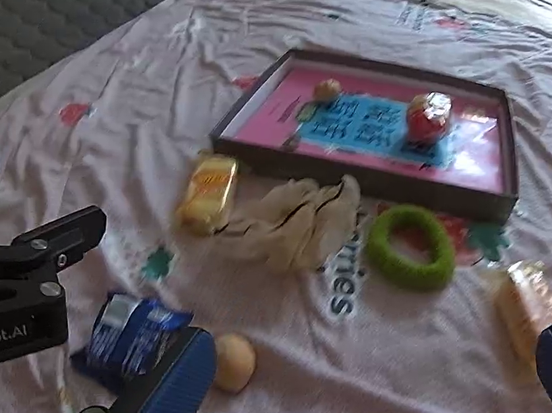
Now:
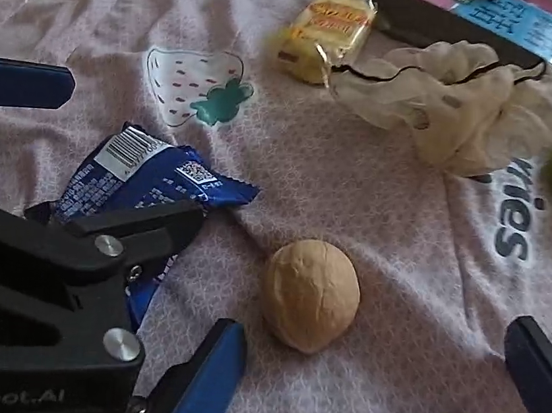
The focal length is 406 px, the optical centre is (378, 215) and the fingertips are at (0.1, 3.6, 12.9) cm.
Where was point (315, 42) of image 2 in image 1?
[201, 210]
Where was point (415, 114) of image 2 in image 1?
[260, 253]
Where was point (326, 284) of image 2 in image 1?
[234, 356]
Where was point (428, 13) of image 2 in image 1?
[272, 155]
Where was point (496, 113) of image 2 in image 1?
[310, 233]
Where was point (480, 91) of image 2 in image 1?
[292, 228]
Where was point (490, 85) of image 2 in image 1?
[298, 221]
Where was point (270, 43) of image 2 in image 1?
[175, 215]
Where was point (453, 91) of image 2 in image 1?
[277, 232]
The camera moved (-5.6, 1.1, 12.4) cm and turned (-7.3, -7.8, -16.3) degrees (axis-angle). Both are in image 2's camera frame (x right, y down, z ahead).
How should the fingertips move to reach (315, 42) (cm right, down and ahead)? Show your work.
Same point in image 1: (201, 210)
Lens distortion: too large to triangulate
Depth by eye ~ 19.6 cm
Right of the camera ~ -3.3 cm
Down from the camera ~ -9.0 cm
Offset = (right, down, depth) - fingertips = (-3.3, -9.0, 19.6) - (0.1, 3.6, 12.9) = (-3.4, -12.6, 6.7) cm
Between the fingers? no
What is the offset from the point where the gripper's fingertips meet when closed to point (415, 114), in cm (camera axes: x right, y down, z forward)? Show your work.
Same point in image 1: (260, 253)
Lens distortion: too large to triangulate
Depth by eye ~ 15.1 cm
Right of the camera = (x - centre x) * depth / focal length = (415 - 378) * 15.1 / 406 = 1.4 cm
Down from the camera = (y - centre y) * depth / focal length = (114 - 215) * 15.1 / 406 = -3.8 cm
Offset = (right, down, depth) - fingertips = (1.4, -3.8, 15.1) - (0.1, 3.6, 12.9) = (1.3, -7.4, 2.2) cm
Between the fingers? no
